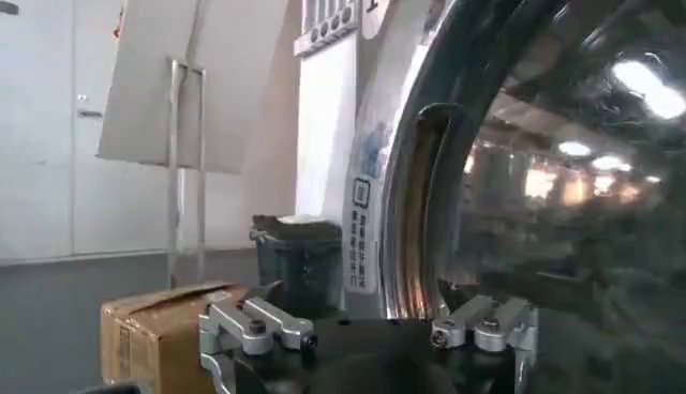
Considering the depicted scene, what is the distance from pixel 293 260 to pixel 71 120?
6.283 ft

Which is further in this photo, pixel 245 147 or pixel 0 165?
pixel 0 165

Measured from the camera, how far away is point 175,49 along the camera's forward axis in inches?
45.16

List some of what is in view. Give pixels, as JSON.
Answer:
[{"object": "dryer door", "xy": [558, 192]}]

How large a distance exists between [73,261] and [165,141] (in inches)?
65.56

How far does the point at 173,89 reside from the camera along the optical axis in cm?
116.2

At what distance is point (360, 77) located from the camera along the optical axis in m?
0.378

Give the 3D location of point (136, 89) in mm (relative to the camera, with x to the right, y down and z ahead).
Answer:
(-664, -361, 1109)

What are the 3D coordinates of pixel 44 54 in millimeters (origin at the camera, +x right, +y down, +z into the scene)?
(-1793, -887, 2080)

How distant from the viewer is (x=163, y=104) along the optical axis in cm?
116.9

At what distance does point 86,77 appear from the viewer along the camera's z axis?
7.278 feet

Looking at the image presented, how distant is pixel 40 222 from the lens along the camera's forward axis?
213.9cm

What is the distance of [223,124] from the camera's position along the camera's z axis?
4.344 ft

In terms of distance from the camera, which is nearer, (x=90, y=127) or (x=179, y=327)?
(x=179, y=327)

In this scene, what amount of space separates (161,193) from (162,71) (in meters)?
1.644

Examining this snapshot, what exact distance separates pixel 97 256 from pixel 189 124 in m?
1.696

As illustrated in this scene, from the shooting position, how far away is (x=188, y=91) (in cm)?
120.8
